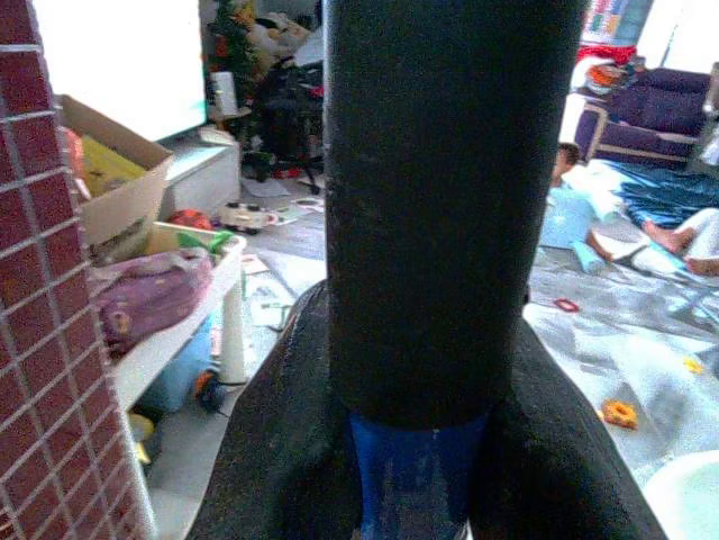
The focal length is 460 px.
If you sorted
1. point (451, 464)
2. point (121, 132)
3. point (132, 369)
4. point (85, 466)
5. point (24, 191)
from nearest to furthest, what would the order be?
point (451, 464) < point (24, 191) < point (85, 466) < point (132, 369) < point (121, 132)

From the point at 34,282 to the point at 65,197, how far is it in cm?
7.7

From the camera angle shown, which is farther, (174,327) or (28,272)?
(174,327)

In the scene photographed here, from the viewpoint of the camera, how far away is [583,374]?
1276mm

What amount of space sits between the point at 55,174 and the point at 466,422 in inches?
16.85

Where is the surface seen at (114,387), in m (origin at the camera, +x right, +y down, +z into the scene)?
(-0.288, 0.142, 0.533)

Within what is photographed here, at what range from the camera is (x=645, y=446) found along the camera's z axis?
1.074 metres

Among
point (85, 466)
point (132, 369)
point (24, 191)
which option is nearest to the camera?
point (24, 191)

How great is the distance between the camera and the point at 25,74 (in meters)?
0.335

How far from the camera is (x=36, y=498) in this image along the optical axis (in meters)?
0.435

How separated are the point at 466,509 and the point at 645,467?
121.1cm

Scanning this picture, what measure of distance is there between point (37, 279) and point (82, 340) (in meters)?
0.095

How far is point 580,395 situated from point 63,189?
1.423ft

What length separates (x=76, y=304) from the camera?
1.429ft

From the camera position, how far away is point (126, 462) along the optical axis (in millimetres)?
599

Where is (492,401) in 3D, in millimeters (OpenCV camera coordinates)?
(18, 18, 61)

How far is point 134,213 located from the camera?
864 mm

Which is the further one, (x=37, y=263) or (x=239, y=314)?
(x=239, y=314)

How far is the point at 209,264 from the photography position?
784 millimetres

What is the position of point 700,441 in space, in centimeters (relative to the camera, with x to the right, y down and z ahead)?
(82.2, 42.3, 110.1)

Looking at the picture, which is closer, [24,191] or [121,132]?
[24,191]

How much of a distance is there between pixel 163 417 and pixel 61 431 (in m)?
0.589

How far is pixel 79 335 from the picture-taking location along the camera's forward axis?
0.447m
